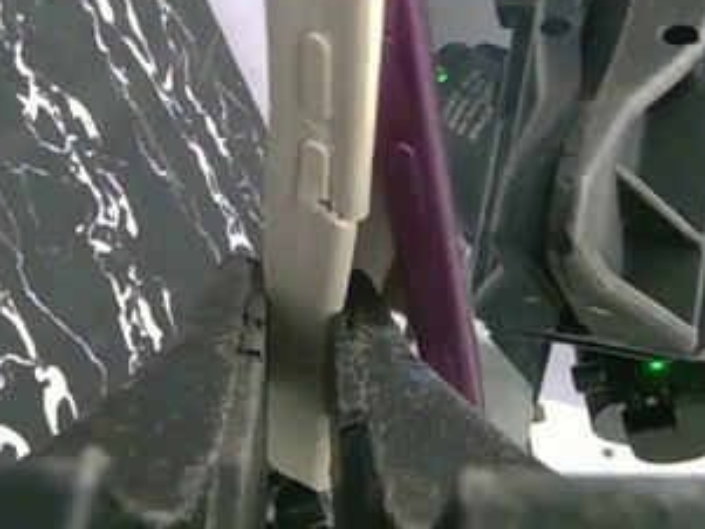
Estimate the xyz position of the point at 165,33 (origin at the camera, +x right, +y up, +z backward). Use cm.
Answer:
(-11.8, 14.5, -62.3)

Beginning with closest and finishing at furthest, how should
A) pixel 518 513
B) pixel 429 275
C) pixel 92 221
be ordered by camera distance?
pixel 518 513 < pixel 429 275 < pixel 92 221

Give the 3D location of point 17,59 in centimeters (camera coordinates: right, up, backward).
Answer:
(-16.1, 9.9, -47.4)

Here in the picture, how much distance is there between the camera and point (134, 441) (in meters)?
0.084

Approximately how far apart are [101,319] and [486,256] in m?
0.332

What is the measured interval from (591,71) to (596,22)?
0.021 meters

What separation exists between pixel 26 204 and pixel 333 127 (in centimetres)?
37.5

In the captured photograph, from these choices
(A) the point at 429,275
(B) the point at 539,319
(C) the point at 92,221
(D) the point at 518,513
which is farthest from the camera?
(C) the point at 92,221

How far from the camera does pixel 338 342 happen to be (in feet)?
0.369

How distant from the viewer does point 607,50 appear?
0.707 feet

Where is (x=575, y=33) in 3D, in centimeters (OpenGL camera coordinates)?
(4.7, 5.0, -21.5)

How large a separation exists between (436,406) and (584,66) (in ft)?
0.442

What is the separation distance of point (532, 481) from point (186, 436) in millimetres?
54

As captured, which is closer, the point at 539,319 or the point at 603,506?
the point at 603,506

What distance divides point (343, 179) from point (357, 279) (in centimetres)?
2.7

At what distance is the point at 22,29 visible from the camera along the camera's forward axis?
1.587 ft

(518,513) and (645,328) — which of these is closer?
(518,513)

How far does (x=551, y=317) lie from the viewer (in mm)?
201

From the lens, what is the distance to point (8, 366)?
16.16 inches

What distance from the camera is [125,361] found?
485mm

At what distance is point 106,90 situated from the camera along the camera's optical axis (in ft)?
1.769

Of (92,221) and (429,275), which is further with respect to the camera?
(92,221)

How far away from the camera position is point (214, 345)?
0.358 feet
